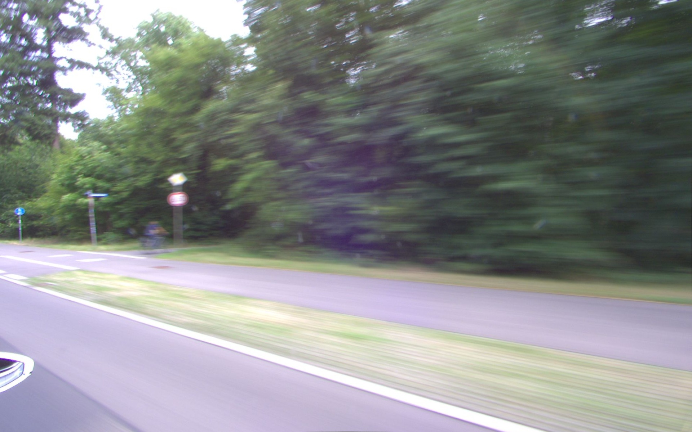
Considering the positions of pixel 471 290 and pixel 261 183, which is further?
pixel 261 183

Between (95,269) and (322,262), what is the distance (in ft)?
26.1

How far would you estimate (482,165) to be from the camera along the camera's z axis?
9.25 metres

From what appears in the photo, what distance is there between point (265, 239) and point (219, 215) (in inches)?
547

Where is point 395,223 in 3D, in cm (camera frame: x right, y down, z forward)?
(160, 2, 1161)

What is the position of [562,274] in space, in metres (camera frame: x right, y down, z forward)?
(5.29, 1.21, 8.65)

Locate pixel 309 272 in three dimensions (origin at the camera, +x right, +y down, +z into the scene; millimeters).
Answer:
(-1112, 1463, 10771)

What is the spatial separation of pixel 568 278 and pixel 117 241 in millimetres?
27514

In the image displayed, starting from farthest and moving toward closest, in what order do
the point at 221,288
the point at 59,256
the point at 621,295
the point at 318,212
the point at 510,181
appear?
the point at 59,256 → the point at 318,212 → the point at 510,181 → the point at 221,288 → the point at 621,295

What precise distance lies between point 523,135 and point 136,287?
10.4m

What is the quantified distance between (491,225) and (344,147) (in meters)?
6.78

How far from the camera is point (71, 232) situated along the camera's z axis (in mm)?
26750

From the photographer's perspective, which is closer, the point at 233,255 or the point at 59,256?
the point at 233,255

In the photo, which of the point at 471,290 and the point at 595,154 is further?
the point at 595,154

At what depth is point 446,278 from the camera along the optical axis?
9.23 meters

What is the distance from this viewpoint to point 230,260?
1367cm

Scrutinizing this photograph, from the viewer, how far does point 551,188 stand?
8.18 m

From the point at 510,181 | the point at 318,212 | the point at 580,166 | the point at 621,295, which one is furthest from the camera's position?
the point at 318,212

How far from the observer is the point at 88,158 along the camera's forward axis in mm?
23930

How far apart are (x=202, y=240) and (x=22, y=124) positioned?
62.0 ft

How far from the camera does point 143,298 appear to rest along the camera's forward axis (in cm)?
740

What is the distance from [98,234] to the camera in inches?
1049

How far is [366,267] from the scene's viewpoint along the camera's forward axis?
11.2m
